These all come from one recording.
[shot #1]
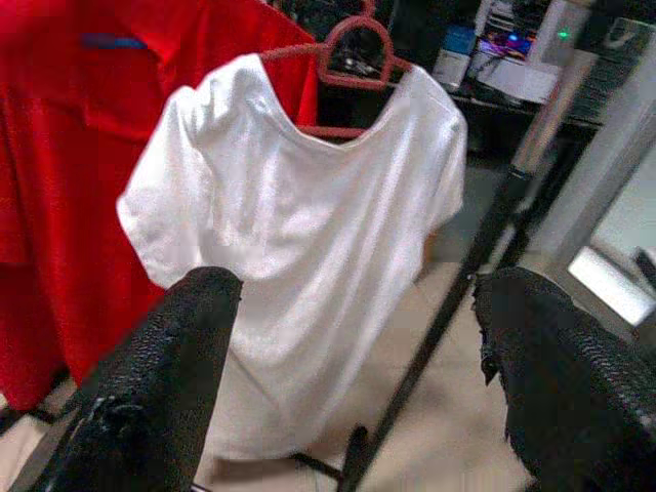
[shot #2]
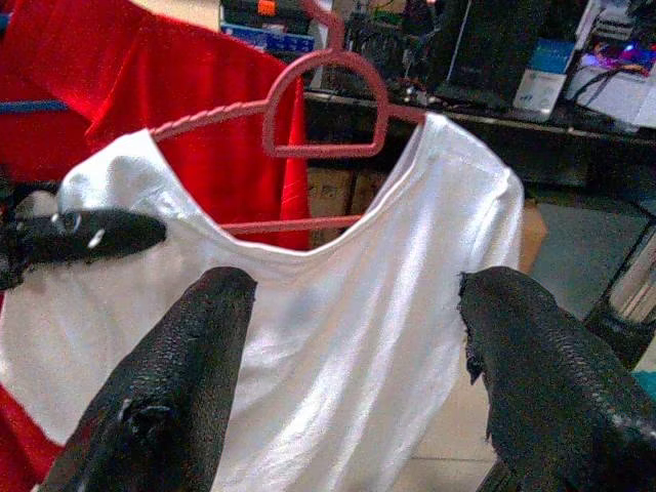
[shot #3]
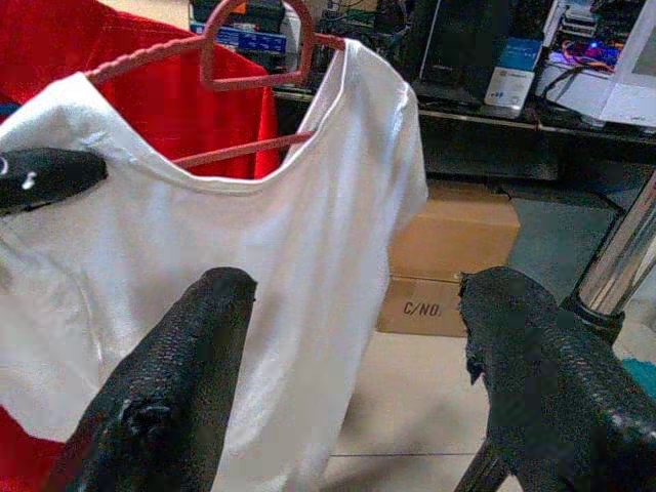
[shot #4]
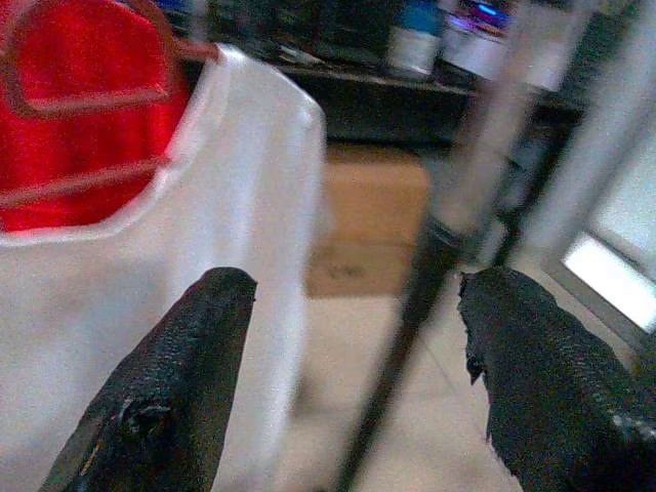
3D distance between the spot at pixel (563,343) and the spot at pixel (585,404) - 0.4 in.
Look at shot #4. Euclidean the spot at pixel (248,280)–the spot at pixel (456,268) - 6.2 in.
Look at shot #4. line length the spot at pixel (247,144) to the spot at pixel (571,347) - 10.0 in.
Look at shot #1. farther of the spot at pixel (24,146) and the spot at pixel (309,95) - The spot at pixel (309,95).
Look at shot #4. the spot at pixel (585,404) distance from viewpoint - 2.4 in.
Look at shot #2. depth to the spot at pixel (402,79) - 38.5 in.
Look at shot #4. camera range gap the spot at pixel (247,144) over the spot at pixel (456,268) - 2.3 in.
